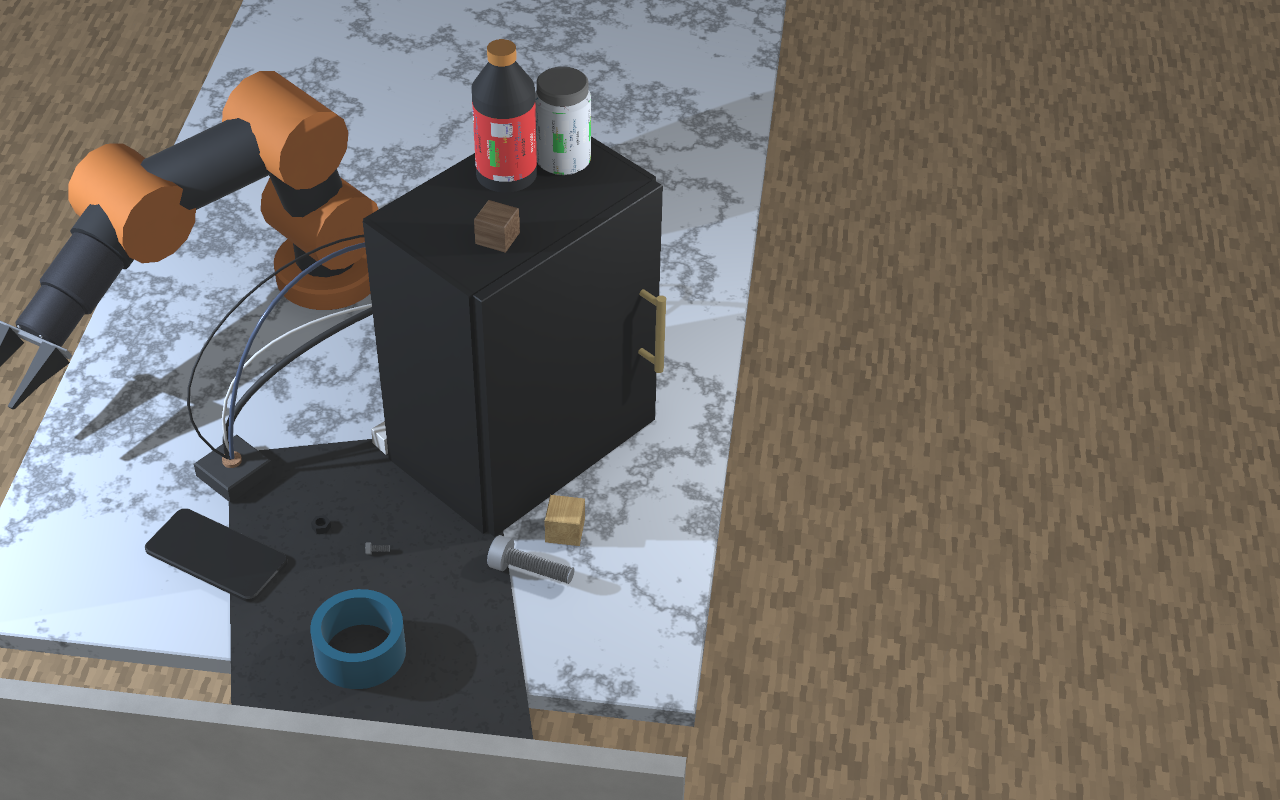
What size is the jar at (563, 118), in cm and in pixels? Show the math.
Real size ≈ 11.6 cm
Opposite edges: (563, 66), (563, 174)
Size in pixels = 174 - 66 = 108 px
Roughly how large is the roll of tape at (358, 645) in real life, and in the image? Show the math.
Real size ≈ 10.8 cm
Opposite edges: (352, 590), (363, 688)
Size in pixels = √((363 - 352)² + (688 - 590)²) = 99 px
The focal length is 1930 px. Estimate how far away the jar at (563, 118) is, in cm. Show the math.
Distance = focal length · real size / size in pixels = 1930 · 11.6 / 108 = 207.3 cm
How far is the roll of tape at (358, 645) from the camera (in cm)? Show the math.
Distance = focal length · real size / size in pixels = 1930 · 10.8 / 99 = 210.5 cm
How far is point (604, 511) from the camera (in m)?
2.25
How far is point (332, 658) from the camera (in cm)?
203.4
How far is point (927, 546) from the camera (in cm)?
315.4
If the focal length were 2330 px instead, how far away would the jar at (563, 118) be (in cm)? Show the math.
Distance = focal length · real size / size in pixels = 2330 · 11.6 / 108 = 250.3 cm
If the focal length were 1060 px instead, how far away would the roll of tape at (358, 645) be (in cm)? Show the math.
Distance = focal length · real size / size in pixels = 1060 · 10.8 / 99 = 115.6 cm
